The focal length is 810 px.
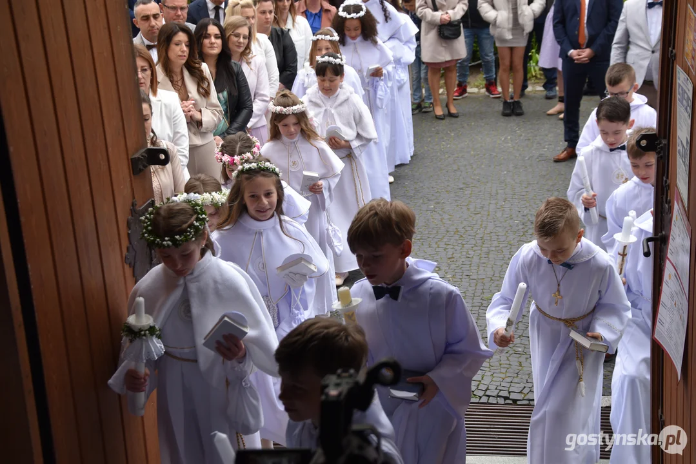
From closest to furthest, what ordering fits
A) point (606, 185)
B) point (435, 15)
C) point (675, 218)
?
point (675, 218) → point (606, 185) → point (435, 15)

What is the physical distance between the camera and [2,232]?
8.37 feet

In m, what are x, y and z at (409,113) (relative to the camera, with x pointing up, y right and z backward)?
(1.67, 0.87, -11.30)

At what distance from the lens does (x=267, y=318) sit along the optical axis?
367 centimetres

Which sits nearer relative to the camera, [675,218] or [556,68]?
[675,218]

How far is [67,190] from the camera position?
299 centimetres

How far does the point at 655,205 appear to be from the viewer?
11.2 feet

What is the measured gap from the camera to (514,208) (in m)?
9.05

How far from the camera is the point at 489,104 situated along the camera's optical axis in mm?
13812

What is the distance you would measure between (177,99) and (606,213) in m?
3.46

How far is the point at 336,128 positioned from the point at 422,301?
417 centimetres

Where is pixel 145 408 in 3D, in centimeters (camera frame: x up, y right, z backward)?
(-81, -93, -368)

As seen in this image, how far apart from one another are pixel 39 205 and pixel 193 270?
35.2 inches

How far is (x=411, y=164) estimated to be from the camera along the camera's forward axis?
1124 cm

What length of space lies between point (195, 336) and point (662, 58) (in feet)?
7.45

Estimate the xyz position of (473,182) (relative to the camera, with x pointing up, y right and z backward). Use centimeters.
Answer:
(63, 159, -1015)

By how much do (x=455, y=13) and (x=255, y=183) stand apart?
327 inches

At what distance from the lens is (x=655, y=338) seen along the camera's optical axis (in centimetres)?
324

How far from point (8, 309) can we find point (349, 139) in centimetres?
552

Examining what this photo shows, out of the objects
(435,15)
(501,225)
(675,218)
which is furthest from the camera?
(435,15)

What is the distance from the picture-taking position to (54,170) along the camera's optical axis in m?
2.89

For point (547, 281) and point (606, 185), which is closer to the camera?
point (547, 281)
